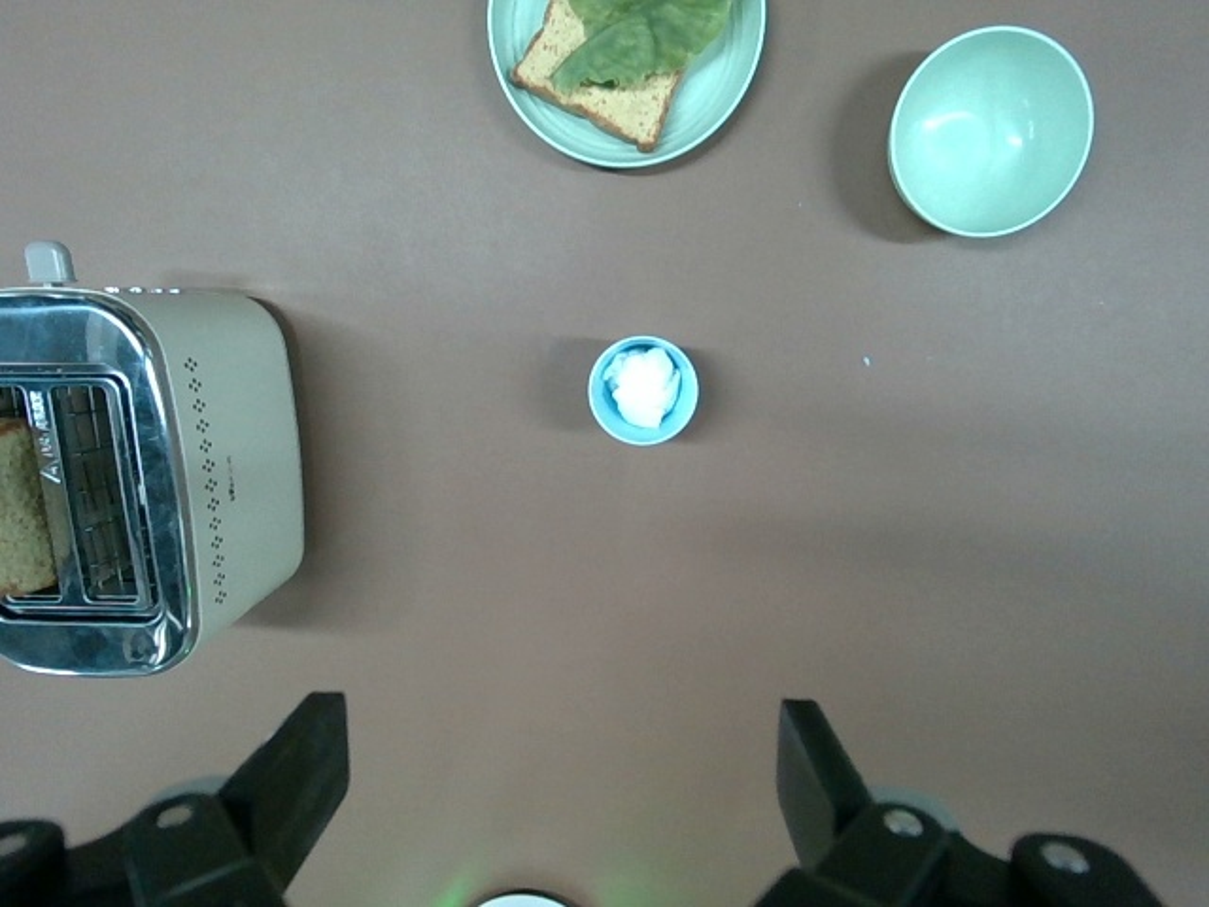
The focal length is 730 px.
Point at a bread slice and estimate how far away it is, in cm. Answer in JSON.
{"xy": [23, 531], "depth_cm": 44.7}
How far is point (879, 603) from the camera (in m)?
0.625
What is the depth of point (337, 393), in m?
0.612
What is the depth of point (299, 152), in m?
0.572
